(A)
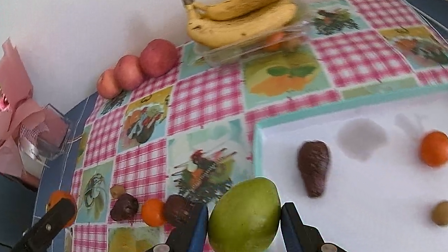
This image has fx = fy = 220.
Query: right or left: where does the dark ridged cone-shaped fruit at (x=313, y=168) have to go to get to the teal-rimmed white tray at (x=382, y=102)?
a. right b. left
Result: a
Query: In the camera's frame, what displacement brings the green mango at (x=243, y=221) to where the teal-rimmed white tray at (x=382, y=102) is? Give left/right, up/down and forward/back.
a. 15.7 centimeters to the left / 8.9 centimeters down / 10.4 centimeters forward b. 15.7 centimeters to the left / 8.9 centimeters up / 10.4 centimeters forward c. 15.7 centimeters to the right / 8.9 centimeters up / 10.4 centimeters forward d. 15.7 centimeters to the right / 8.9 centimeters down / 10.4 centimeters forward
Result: c
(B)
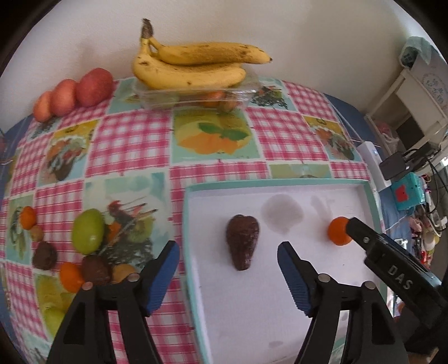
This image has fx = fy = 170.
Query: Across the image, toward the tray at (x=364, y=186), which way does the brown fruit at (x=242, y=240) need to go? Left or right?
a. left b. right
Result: b
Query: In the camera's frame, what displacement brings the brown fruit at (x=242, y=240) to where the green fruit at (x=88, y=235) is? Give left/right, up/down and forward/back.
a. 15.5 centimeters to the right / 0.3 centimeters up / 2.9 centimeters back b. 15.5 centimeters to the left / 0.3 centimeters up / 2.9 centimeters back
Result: b
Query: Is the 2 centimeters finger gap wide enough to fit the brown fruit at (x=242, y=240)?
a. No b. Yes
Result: a
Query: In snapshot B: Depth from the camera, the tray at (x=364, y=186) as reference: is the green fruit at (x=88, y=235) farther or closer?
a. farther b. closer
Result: b
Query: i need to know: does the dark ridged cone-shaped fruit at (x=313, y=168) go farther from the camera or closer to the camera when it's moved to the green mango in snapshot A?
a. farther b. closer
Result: b
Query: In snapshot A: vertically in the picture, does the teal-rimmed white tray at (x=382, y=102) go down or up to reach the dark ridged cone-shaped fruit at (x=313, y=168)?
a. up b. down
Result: b
